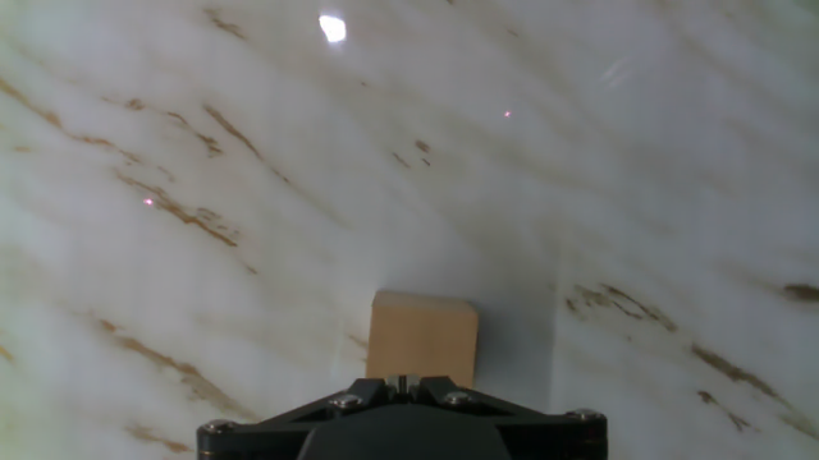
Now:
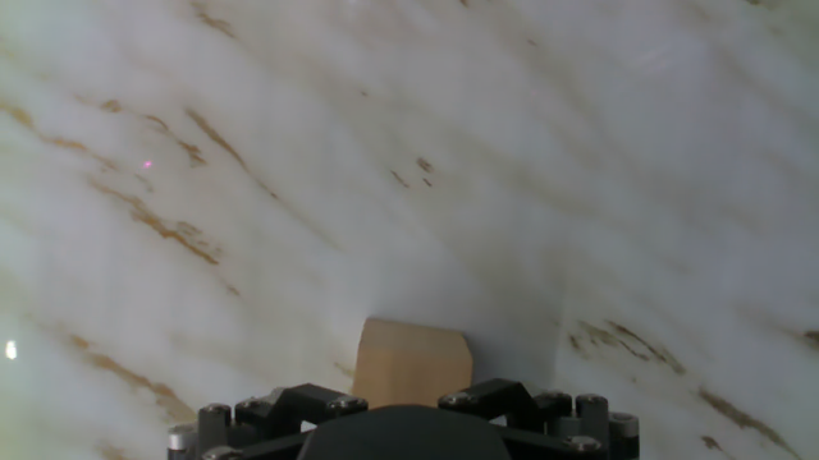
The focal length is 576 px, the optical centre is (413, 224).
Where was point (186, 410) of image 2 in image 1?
[210, 388]
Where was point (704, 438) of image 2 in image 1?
[700, 393]
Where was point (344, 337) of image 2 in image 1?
[356, 310]
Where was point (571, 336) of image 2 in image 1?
[567, 300]
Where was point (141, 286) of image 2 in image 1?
[164, 270]
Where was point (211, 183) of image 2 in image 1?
[228, 171]
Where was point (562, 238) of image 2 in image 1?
[553, 208]
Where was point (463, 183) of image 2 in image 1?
[460, 161]
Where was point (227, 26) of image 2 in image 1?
[238, 28]
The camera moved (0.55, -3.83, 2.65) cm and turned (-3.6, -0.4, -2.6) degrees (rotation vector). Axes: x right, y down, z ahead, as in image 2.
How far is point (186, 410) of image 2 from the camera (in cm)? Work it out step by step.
In image 1: (210, 388)
Lens distortion: small
Corrected for the turn = (210, 388) rotated by (3.6, 0.4, 2.6) degrees = (211, 340)
Disparity in y = 340 - 410 = -70 px
Pixels from centre = 340 - 224 = 116 px
Depth = (focal length · move down - pixels from centre · move ahead) / disparity = (576 · (-3.83) - 116 · 2.65) / (-70) = (-2206.08 - 307.4) / (-70) = -2513.48 / (-70) = 35.9 cm
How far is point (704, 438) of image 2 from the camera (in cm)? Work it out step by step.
In image 1: (700, 393)
Lens distortion: small
Corrected for the turn = (700, 393) rotated by (3.6, 0.4, 2.6) degrees = (693, 368)
Disparity in y = 368 - 438 = -70 px
Pixels from centre = 368 - 224 = 144 px
Depth = (focal length · move down - pixels from centre · move ahead) / disparity = (576 · (-3.83) - 144 · 2.65) / (-70) = (-2206.08 - 381.6) / (-70) = -2587.68 / (-70) = 37.0 cm
